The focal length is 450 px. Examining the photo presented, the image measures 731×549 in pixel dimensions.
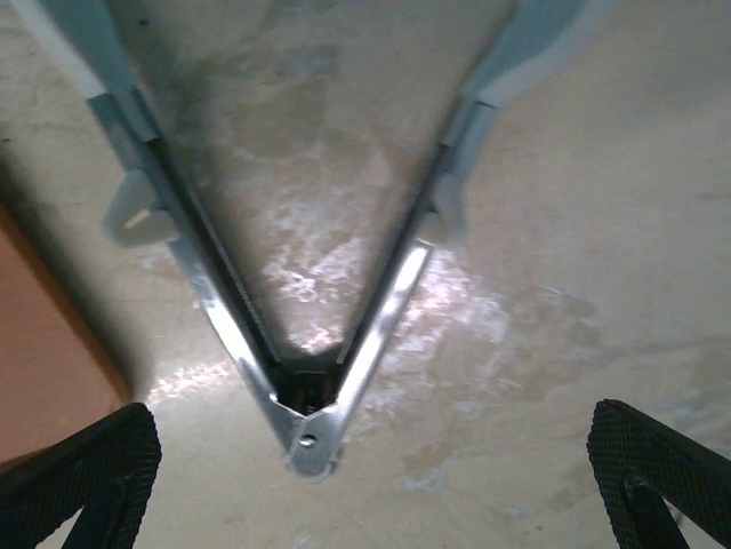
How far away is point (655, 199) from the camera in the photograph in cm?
14.5

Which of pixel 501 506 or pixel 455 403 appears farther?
pixel 501 506

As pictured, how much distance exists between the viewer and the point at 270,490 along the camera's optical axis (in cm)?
19.2

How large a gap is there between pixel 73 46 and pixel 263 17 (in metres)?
0.047

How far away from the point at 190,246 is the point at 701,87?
156 millimetres

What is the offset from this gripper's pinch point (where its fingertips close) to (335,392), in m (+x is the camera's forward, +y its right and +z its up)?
(0.057, -0.012, -0.009)

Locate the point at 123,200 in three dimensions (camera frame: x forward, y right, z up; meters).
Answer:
(0.109, -0.059, 0.017)

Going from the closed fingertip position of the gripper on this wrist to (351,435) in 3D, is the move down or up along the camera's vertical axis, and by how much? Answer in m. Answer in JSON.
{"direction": "down", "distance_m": 0.034}

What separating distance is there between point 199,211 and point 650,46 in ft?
0.466

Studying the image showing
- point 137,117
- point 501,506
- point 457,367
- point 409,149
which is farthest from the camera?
point 501,506

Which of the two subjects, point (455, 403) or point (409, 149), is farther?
point (455, 403)

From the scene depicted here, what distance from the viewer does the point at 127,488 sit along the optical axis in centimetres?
8.5

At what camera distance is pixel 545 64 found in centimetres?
10.2

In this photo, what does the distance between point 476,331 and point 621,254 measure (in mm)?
56

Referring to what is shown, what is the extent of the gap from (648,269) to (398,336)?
91 mm

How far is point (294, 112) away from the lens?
13.1 cm

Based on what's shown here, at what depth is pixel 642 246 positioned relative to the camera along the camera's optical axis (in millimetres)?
152

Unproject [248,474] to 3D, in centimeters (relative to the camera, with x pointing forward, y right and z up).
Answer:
(18.8, -4.9, -8.5)

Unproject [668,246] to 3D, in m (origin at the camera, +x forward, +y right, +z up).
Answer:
(0.152, 0.104, 0.009)

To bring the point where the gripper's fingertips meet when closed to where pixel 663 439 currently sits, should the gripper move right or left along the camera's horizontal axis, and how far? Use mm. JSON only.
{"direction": "right", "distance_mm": 47}

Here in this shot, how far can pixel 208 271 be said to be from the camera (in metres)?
0.131

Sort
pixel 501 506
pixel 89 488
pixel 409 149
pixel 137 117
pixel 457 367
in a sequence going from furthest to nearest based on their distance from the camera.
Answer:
pixel 501 506
pixel 457 367
pixel 409 149
pixel 137 117
pixel 89 488

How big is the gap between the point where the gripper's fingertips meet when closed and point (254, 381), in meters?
0.064

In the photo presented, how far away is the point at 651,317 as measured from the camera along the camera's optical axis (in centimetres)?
16.3

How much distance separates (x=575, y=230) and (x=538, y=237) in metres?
0.012

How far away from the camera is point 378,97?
0.130 meters

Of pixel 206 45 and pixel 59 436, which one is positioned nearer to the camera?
pixel 206 45
